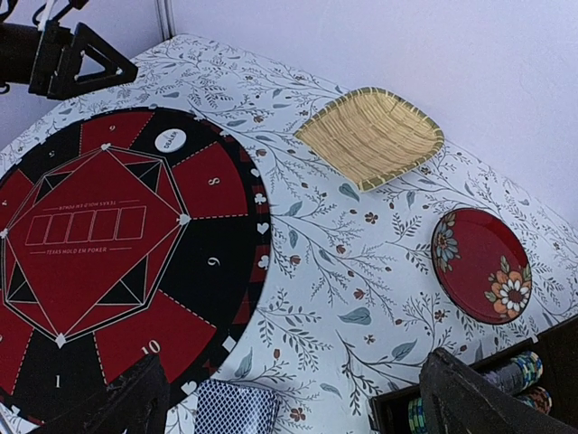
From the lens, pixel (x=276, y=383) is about 10.0 inches away.
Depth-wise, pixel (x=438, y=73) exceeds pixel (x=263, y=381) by 5.7 inches.
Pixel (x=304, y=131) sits 15.8 inches from the camera.
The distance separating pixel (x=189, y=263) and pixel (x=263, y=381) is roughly 5.6 inches.
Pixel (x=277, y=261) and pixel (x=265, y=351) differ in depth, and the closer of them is pixel (x=265, y=351).
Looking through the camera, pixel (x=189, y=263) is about 12.4 inches away.
